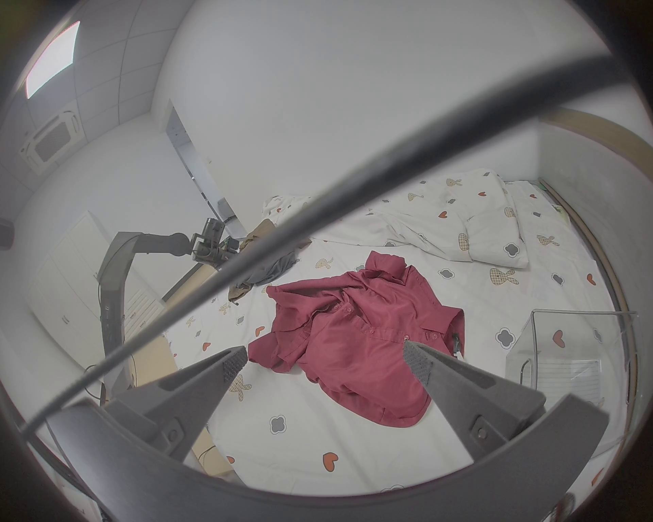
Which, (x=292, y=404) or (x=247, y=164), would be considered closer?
(x=292, y=404)

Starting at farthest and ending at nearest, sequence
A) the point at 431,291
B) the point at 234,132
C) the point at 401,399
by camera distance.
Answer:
the point at 234,132 → the point at 431,291 → the point at 401,399

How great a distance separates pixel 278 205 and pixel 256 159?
21.40 inches

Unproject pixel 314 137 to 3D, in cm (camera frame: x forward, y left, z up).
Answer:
(105.0, 8.3, 84.5)

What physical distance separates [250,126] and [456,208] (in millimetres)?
1619

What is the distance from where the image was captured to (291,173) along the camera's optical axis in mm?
1351

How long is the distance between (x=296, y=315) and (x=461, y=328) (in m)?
0.437

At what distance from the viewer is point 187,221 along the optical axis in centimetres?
262.9

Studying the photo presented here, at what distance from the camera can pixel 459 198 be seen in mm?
638

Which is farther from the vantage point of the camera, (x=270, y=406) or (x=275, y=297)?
(x=275, y=297)

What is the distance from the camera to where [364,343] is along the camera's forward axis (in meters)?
0.387

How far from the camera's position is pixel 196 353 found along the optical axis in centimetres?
57.9

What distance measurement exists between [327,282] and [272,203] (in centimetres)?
117.3

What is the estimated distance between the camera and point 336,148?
103.8 cm

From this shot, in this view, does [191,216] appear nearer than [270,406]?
No

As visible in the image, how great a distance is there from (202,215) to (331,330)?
11.560 ft

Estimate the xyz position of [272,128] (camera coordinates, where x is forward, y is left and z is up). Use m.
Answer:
(1.139, 0.414, 1.031)

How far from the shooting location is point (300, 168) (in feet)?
4.180

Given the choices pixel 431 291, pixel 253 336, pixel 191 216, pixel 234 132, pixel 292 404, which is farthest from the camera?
pixel 191 216

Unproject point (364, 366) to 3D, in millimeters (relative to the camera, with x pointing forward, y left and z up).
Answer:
(319, -76, -211)

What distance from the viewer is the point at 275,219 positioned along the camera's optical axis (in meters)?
1.295

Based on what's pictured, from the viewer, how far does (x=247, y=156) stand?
4.783ft

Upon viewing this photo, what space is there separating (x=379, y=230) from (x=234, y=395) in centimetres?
73.7
